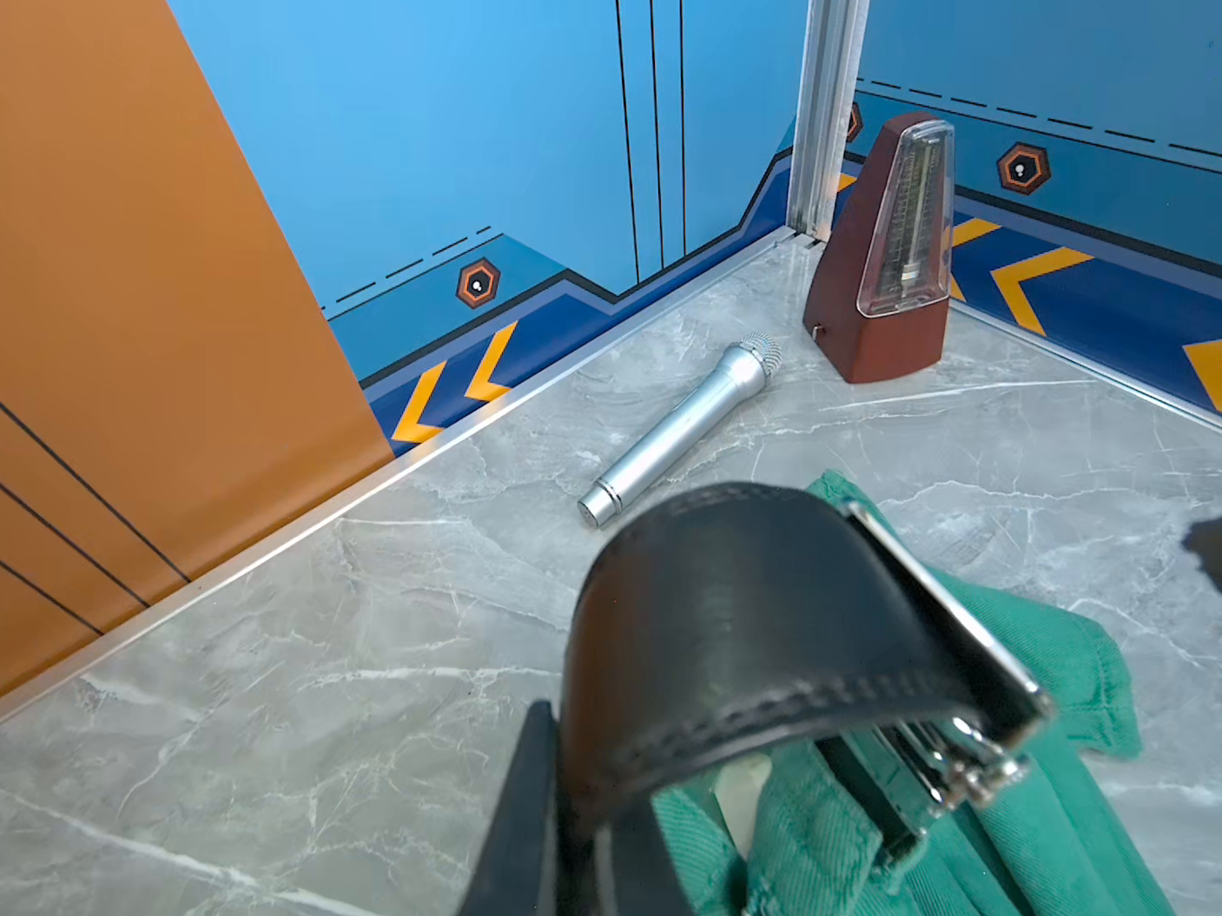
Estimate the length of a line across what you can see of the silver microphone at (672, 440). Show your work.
Real span ≈ 22.8 cm
Edges: (591, 523), (771, 341)
Span in pixels = √((771 - 591)² + (523 - 341)²) = 256 px
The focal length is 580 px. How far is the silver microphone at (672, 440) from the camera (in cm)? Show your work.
Depth = focal length × real span / span in pixels = 580 × 22.8 / 256 = 51.7 cm
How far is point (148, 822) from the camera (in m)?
0.374
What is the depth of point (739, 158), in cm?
67.6
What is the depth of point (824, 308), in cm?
56.7
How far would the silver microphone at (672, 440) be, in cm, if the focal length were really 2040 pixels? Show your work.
Depth = focal length × real span / span in pixels = 2040 × 22.8 / 256 = 181.7 cm
